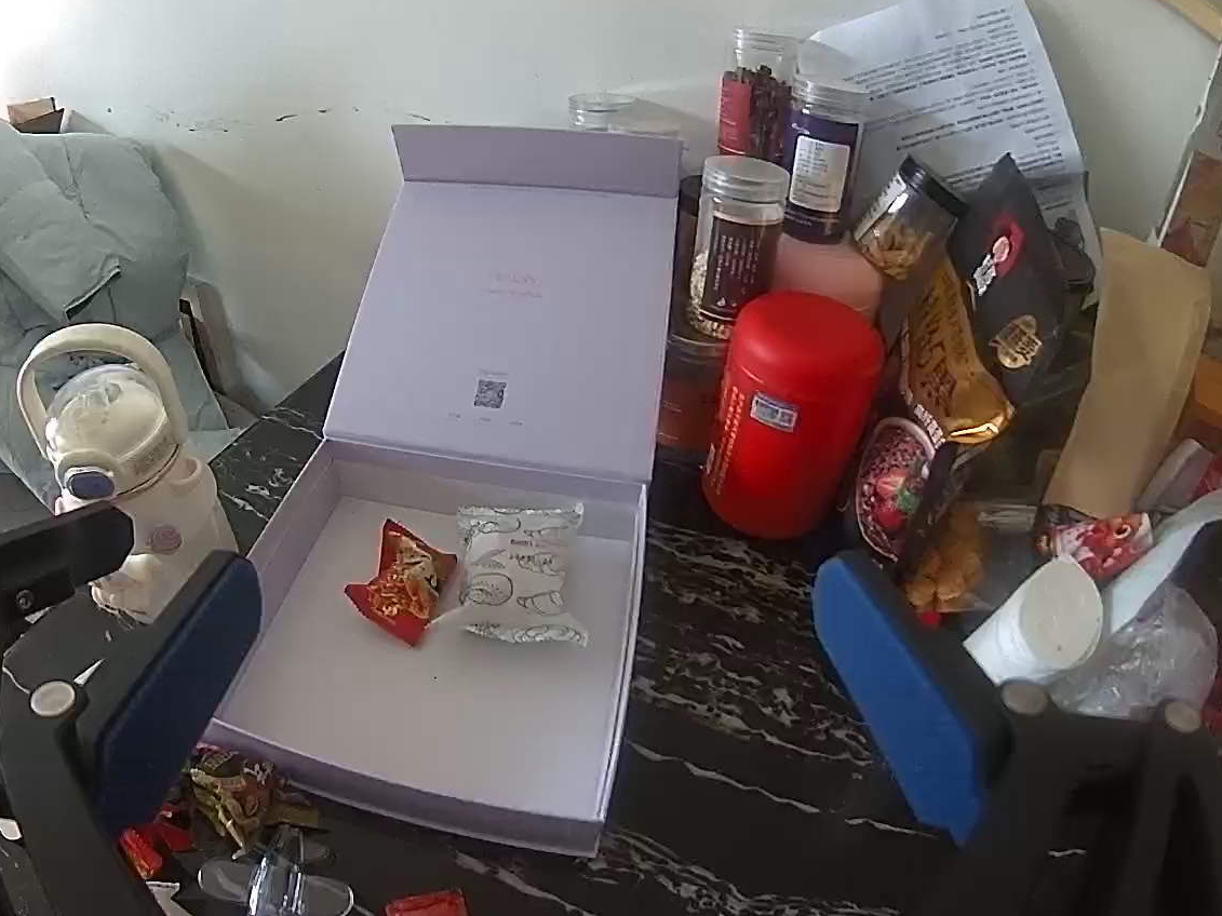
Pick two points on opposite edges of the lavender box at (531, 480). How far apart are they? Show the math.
Real size: about 22.4 cm
Edge pixels: (324, 442), (645, 501)
Size in pixels = sqrt((645 - 324)^2 + (501 - 442)^2) = 326 px
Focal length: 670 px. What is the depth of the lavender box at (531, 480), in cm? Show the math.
Depth = focal length * real size / size in pixels = 670 * 22.4 / 326 = 46.0 cm
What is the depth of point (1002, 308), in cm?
29.9
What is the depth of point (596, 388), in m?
0.44
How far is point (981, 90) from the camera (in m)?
0.40
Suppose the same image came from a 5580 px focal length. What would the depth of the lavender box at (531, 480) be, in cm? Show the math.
Depth = focal length * real size / size in pixels = 5580 * 22.4 / 326 = 383.4 cm
